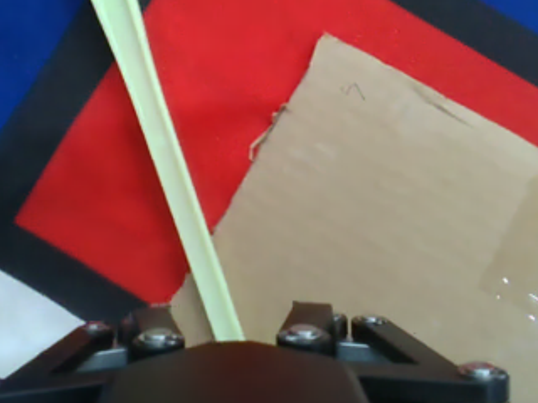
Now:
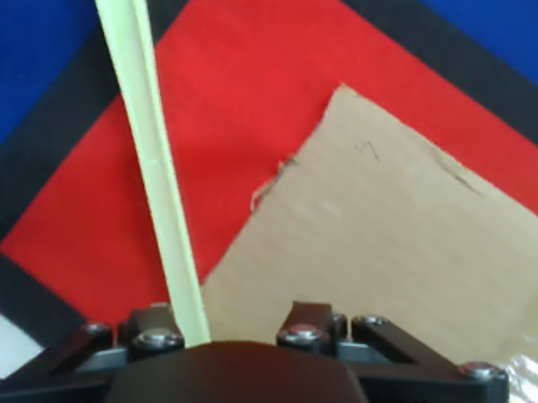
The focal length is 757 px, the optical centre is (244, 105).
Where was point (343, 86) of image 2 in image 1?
[326, 35]
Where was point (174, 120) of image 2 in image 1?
[168, 83]
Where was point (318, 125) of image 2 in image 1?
[305, 73]
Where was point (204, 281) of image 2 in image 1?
[213, 230]
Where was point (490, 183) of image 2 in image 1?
[470, 110]
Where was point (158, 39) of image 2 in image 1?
[145, 8]
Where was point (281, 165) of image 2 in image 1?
[275, 114]
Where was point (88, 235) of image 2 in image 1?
[99, 201]
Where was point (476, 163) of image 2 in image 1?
[456, 93]
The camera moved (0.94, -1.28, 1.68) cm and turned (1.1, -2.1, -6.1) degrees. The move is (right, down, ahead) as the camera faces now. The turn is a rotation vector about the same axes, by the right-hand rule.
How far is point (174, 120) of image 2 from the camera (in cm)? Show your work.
In image 1: (168, 83)
Lens distortion: small
Corrected for the turn = (168, 83) rotated by (-1.1, 2.1, 6.1) degrees = (198, 91)
Disparity in y = 91 - 120 = -29 px
Pixels from centre = 91 - 105 = -14 px
Depth = (focal length * move down - pixels from centre * move ahead) / disparity = (757 * (-1.28) - (-14) * 1.68) / (-29) = (-968.96 - (-23.52)) / (-29) = -945.44 / (-29) = 32.6 cm
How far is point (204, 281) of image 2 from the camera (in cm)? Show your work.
In image 1: (213, 230)
Lens distortion: small
Corrected for the turn = (213, 230) rotated by (-1.1, 2.1, 6.1) degrees = (227, 242)
Disparity in y = 242 - 281 = -39 px
Pixels from centre = 242 - 105 = 137 px
Depth = (focal length * move down - pixels from centre * move ahead) / disparity = (757 * (-1.28) - 137 * 1.68) / (-39) = (-968.96 - 230.16) / (-39) = -1199.12 / (-39) = 30.7 cm
